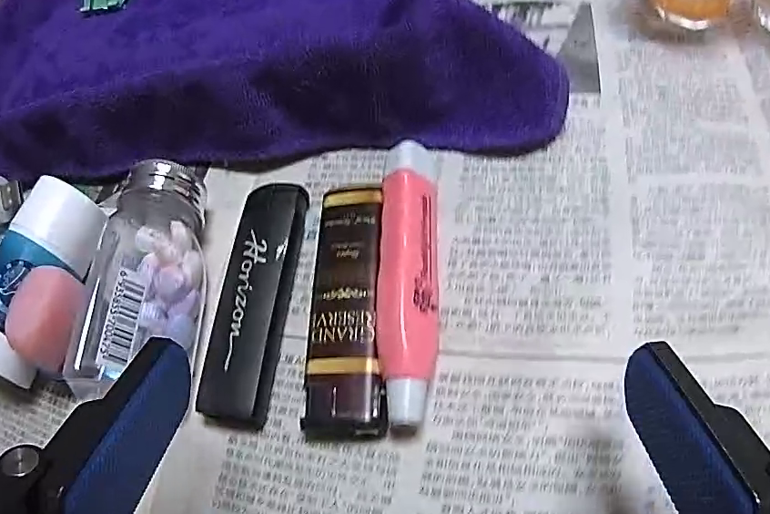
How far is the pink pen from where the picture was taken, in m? 0.149
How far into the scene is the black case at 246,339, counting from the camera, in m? 0.154
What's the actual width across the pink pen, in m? 0.016
